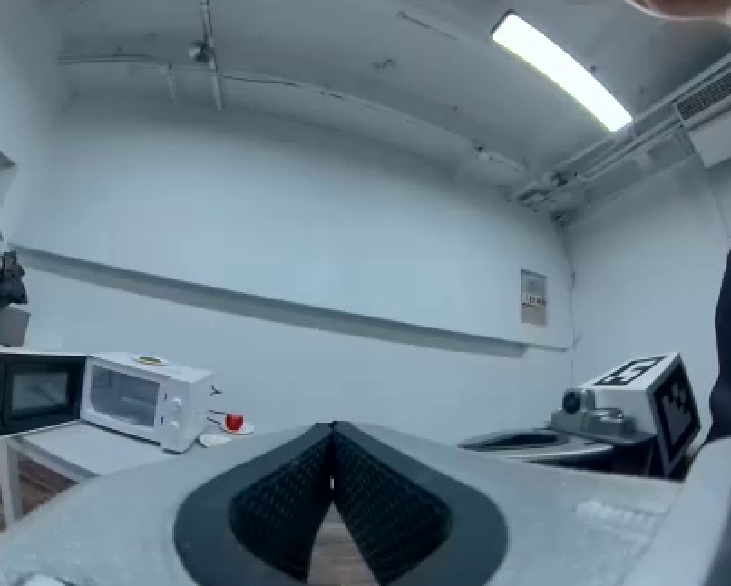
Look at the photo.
**From where this photo was taken, how far away is the spot at pixel x=338, y=356? Answer in a sentence.**
From the lens, the spot at pixel x=338, y=356 is about 208 centimeters away.

**Give a pixel on the microwave, and its distance along the optical axis in cm.**
x=138, y=398, 91 centimeters

